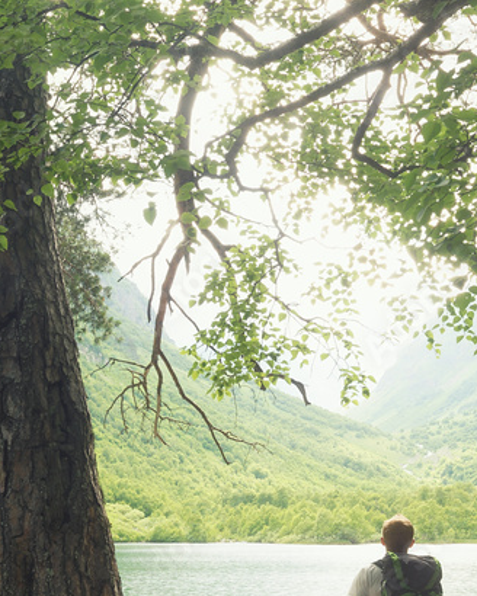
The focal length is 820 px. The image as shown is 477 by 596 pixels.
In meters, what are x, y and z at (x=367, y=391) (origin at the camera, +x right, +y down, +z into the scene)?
(1.21, 0.87, 7.46)

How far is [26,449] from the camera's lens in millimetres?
5166

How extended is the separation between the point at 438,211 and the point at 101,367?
13.8 feet

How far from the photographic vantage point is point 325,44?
6385mm

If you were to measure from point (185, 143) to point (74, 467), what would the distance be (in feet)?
7.03

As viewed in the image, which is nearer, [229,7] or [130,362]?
[229,7]

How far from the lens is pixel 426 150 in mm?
3581

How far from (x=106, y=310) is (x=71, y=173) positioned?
570cm

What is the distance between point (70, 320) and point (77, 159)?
3.86 feet

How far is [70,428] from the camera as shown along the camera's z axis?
5.29 meters

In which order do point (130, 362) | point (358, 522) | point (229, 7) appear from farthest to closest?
point (358, 522) → point (130, 362) → point (229, 7)

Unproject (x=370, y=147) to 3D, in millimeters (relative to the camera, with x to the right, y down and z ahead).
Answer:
(1238, -1397, 7538)

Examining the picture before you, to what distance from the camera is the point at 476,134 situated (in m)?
3.54

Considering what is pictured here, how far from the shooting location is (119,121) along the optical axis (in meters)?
5.45

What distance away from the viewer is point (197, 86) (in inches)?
195

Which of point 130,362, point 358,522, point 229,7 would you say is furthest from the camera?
point 358,522

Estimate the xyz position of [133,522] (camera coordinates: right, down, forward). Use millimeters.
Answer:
(-8469, 18762, 69519)

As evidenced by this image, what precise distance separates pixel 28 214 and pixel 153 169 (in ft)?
3.23

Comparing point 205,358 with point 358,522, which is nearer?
point 205,358

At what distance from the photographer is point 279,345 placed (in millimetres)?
7010

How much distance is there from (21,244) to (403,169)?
2.51 m

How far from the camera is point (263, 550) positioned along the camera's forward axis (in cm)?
6381
